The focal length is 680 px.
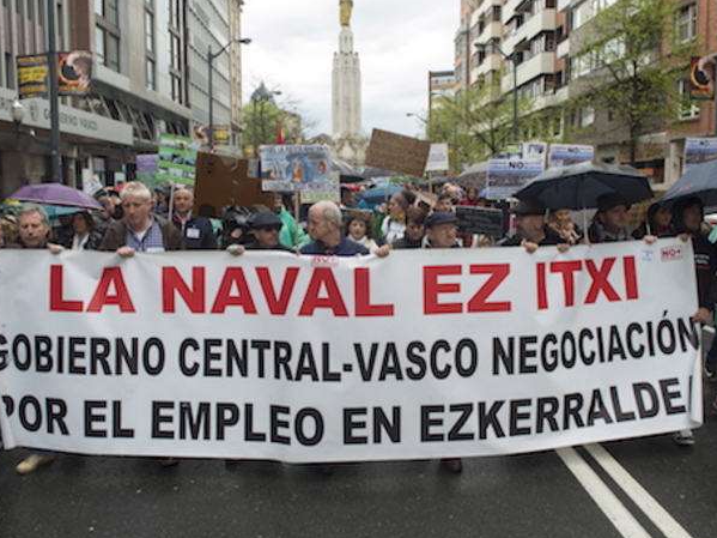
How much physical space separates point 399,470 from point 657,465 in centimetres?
167

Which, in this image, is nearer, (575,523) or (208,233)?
(575,523)

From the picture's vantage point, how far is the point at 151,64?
149 ft

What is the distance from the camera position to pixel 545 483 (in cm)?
413

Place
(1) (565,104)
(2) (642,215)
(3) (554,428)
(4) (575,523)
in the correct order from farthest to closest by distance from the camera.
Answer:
(1) (565,104)
(2) (642,215)
(3) (554,428)
(4) (575,523)

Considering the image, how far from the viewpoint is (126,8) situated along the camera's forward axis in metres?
39.4

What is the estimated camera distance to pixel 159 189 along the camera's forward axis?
43.0ft

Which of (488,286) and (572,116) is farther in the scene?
(572,116)

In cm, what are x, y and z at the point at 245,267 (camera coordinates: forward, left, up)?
(436, 72, 1)

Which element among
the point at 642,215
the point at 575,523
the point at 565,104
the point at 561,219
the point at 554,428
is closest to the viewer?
the point at 575,523

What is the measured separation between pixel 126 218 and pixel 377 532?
3.00m

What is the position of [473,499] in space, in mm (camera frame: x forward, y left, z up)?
(3951, -670, -1340)

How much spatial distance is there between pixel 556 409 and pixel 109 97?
3736 centimetres

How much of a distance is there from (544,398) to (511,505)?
768 millimetres

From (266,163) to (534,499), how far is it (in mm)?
4187

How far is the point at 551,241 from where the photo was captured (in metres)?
5.01

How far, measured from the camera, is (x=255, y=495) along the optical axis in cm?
401

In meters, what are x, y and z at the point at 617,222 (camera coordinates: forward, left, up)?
(5.43, -2.07, 0.37)

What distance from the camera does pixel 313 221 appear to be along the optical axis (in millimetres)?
4651

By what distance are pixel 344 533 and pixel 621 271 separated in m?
2.58

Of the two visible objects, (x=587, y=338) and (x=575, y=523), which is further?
(x=587, y=338)

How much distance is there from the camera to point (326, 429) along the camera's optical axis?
4153 mm

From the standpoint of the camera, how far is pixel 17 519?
3736 mm
